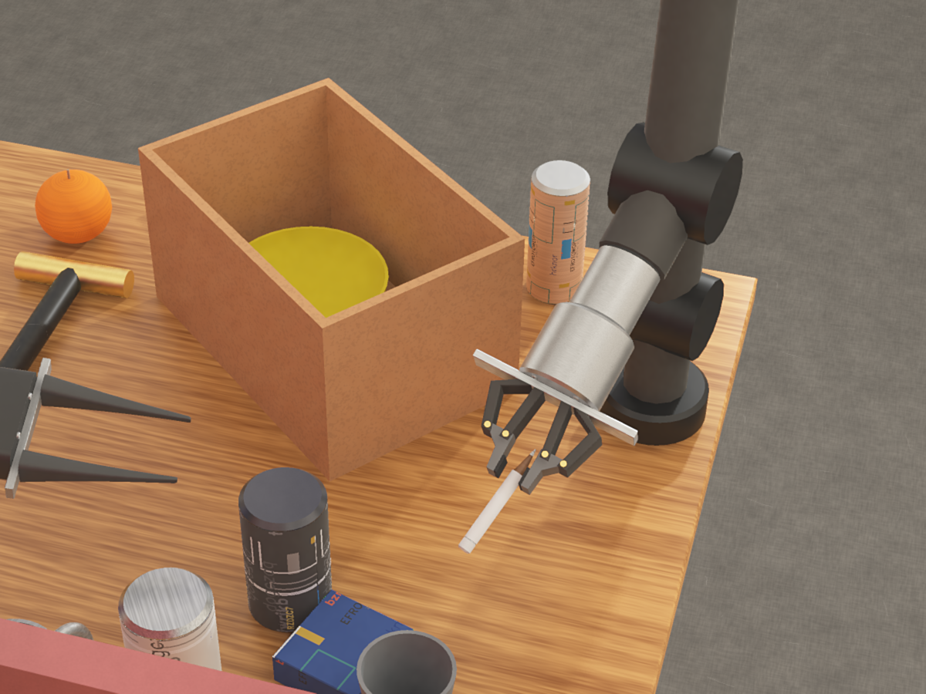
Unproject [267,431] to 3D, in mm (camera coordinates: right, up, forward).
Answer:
(-170, -73, 1562)

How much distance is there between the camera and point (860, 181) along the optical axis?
346.9 centimetres

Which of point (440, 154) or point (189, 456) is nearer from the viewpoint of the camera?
point (189, 456)

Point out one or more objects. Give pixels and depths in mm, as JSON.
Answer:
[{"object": "can", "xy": [170, 617], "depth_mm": 1244}]

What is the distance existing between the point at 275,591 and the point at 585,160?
2.252 meters

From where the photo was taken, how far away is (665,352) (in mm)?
1507

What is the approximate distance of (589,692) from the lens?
1.353 meters

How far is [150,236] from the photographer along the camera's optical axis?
1.646 m

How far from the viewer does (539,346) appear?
1300 mm

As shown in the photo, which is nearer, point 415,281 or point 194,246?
point 415,281

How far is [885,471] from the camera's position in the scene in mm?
2871

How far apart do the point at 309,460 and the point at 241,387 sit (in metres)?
0.113

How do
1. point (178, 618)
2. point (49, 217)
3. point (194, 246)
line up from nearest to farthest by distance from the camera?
point (178, 618) → point (194, 246) → point (49, 217)

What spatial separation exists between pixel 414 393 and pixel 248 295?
163 mm

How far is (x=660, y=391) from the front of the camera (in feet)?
5.037

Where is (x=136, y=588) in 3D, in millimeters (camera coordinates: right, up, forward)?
(-229, -170, 1263)

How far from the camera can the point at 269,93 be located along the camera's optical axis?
3671mm

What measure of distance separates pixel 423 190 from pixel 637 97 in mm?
2159
